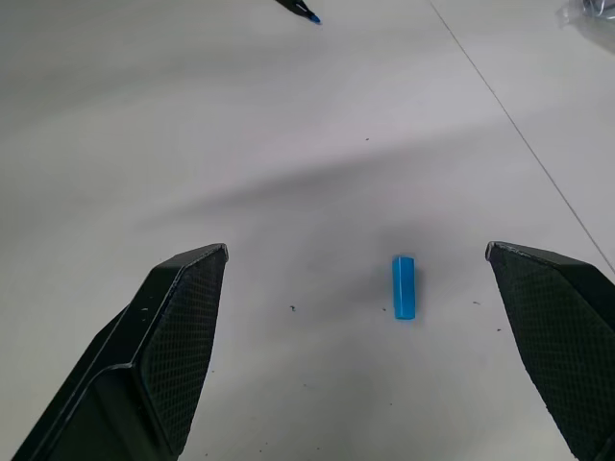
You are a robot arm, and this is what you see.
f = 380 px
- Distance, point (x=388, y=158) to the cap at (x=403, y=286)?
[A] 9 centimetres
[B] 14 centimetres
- A
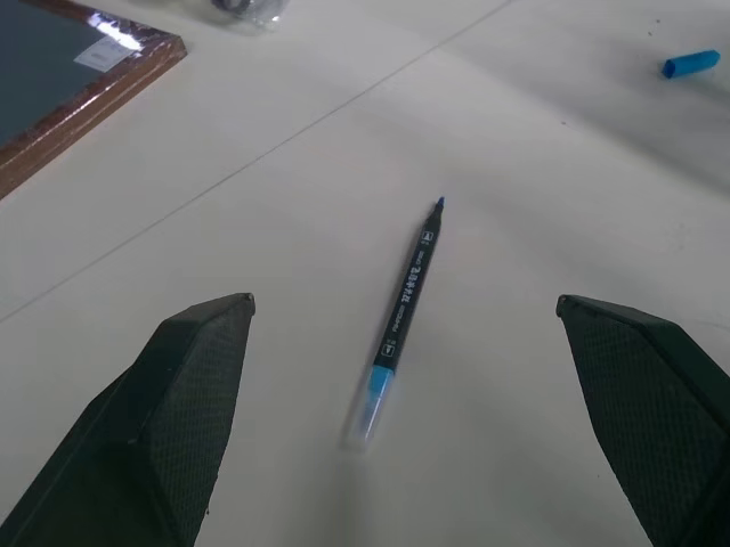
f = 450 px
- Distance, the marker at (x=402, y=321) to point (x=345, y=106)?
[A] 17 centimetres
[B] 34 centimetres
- A
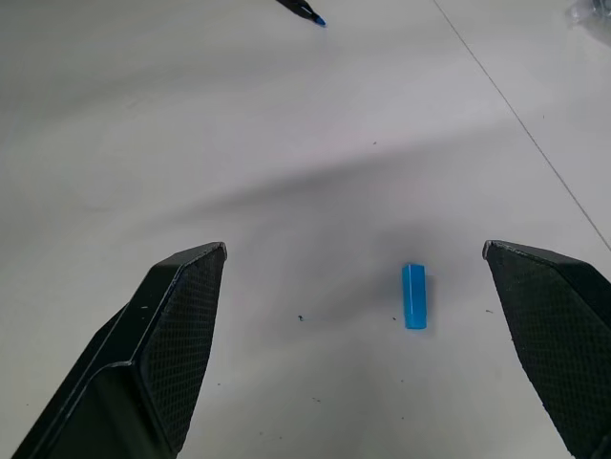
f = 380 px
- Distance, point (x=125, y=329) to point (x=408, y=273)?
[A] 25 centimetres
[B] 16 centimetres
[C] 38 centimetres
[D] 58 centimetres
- B
